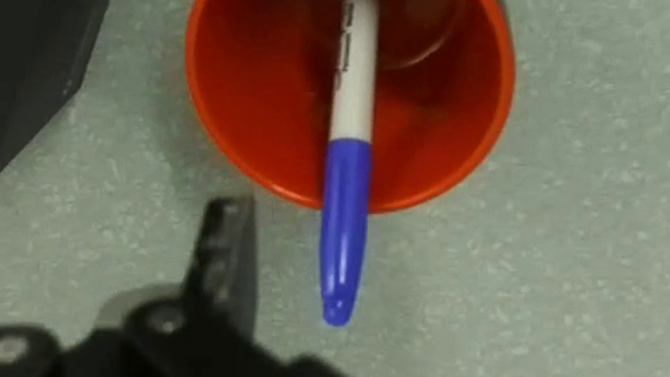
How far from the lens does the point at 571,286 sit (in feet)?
1.185

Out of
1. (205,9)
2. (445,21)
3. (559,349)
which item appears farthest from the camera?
(559,349)

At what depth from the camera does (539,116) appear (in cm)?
32.8

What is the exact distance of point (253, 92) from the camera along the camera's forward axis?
27.4 centimetres

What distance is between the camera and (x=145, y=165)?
36.7 cm

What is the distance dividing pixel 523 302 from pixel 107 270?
0.583 ft

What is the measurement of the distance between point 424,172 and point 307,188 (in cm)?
3.5

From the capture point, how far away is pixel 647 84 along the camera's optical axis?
315mm

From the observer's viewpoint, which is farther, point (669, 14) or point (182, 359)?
point (669, 14)

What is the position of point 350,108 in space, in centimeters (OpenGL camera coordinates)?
(0.5, 2.3, -25.6)

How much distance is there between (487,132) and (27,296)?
0.851ft

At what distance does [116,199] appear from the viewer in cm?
37.7

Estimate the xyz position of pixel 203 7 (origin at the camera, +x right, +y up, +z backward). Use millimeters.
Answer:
(-35, 48, -234)

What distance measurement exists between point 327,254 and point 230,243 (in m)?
0.108

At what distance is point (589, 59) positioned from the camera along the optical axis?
313 millimetres

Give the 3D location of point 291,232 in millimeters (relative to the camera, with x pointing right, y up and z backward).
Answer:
(-18, -18, -371)

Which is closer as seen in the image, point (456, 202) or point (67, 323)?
point (456, 202)

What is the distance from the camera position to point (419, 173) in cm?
25.4

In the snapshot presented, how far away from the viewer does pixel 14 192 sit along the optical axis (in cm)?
38.5

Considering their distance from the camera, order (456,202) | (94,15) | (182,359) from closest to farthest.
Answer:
(182,359) → (94,15) → (456,202)

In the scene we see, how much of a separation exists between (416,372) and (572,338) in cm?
6.8

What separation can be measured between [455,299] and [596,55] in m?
0.117

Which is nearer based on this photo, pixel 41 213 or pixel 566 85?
pixel 566 85
